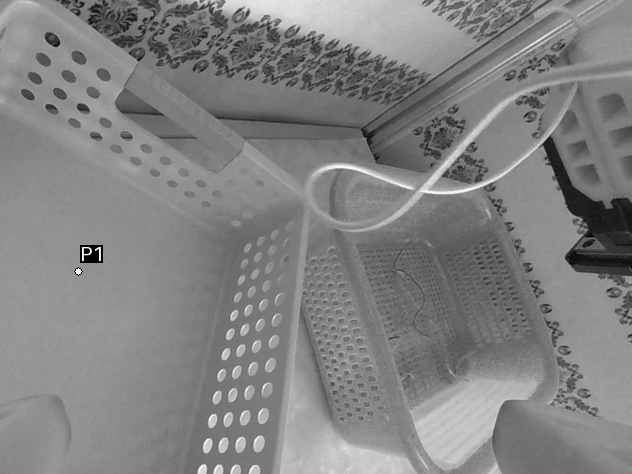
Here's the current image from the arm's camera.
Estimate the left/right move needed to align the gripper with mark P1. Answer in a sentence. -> The side offset from the fingertips to mark P1 works out to 124 millimeters to the left.
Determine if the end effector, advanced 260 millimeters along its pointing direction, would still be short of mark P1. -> Nope
